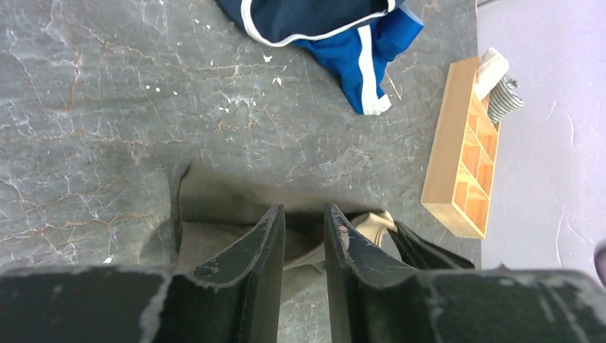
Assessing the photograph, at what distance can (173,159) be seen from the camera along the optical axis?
0.819 feet

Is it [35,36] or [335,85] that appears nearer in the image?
[35,36]

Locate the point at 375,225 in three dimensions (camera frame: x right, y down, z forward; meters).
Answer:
(0.062, 0.049, 0.285)

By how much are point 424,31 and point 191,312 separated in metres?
0.623

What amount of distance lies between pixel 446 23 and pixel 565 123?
31.4cm

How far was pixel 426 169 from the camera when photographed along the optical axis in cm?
53.6

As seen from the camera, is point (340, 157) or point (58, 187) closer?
point (58, 187)

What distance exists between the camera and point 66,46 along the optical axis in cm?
20.5

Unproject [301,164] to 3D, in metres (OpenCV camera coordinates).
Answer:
(-0.007, -0.008, 0.341)

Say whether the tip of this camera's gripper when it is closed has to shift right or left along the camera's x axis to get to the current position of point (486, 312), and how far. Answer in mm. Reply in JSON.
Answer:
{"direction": "right", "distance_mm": 20}

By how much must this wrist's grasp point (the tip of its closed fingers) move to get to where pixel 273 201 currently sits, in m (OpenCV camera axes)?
(-0.033, 0.011, 0.162)

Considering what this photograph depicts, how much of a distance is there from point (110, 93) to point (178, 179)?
0.079 meters

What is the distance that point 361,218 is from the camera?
288 millimetres

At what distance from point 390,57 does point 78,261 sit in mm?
350

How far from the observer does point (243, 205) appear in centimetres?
28.8

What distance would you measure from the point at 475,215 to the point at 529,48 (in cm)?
40.9

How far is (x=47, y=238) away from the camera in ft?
0.640

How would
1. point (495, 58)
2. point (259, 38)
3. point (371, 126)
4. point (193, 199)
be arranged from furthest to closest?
1. point (495, 58)
2. point (371, 126)
3. point (259, 38)
4. point (193, 199)

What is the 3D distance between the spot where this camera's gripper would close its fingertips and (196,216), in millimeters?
145

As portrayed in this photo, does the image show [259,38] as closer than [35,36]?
No

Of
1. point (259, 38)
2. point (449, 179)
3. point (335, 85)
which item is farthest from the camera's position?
point (449, 179)

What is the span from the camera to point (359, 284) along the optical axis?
0.059 m

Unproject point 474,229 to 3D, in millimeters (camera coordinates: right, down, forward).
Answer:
(294, 101, 541)

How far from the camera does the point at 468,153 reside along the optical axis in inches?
22.82

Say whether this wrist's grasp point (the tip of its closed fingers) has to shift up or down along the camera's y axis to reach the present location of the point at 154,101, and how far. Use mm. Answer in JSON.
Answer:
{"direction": "up", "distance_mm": 74}

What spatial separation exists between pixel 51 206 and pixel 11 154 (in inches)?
1.46

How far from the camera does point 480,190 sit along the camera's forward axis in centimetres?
56.7
